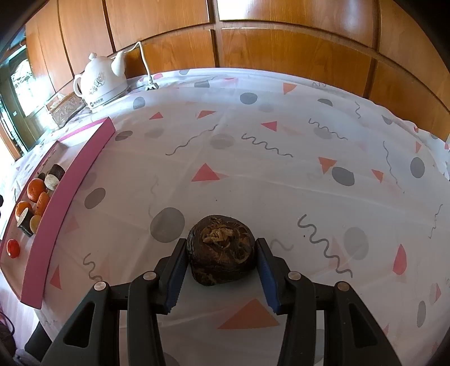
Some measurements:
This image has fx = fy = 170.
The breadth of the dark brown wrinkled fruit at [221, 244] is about 4 centimeters.
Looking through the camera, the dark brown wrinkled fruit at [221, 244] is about 10 centimeters away.
